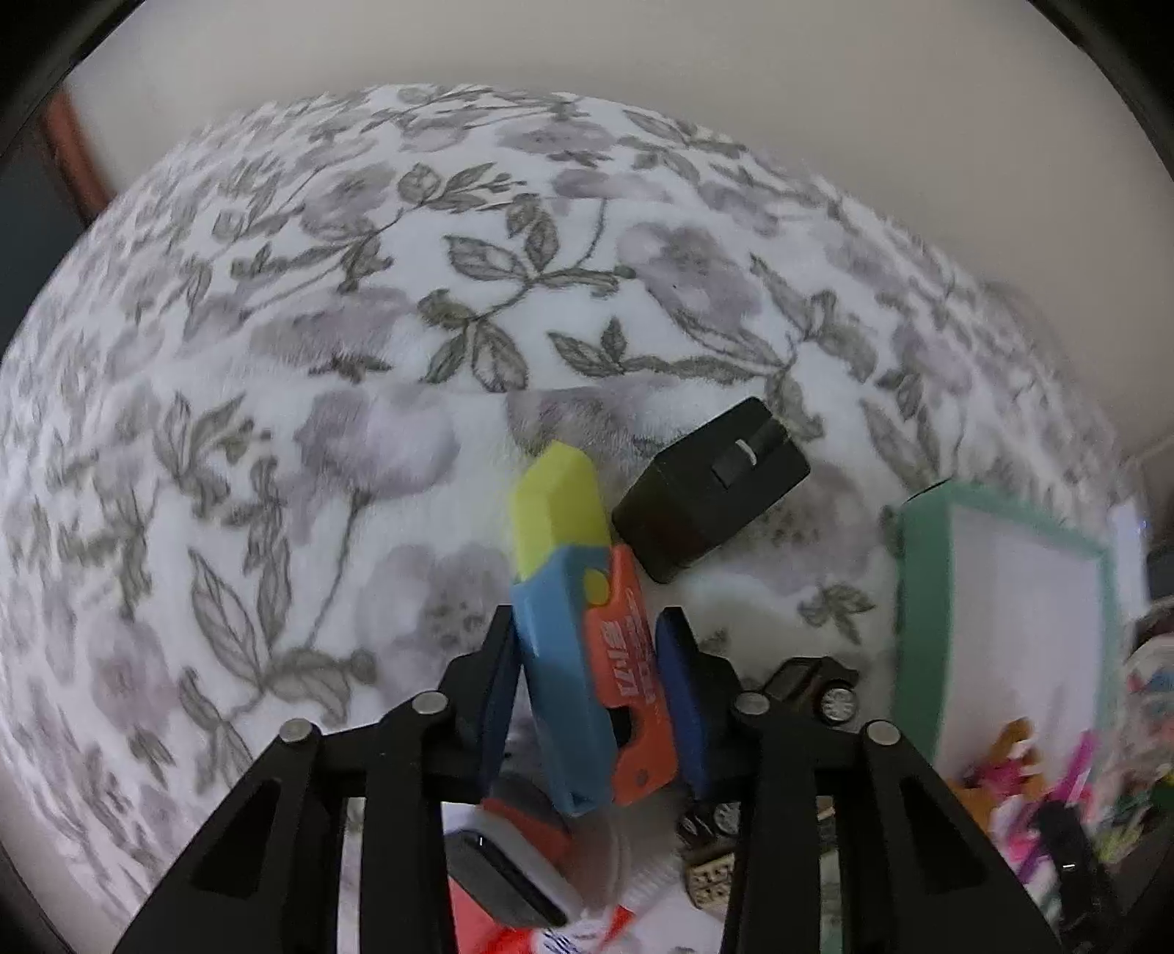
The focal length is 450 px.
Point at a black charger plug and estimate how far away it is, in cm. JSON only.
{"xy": [712, 491], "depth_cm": 10.4}
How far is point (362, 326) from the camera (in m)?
0.16
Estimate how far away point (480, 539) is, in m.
0.14
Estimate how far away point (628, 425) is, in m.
0.16
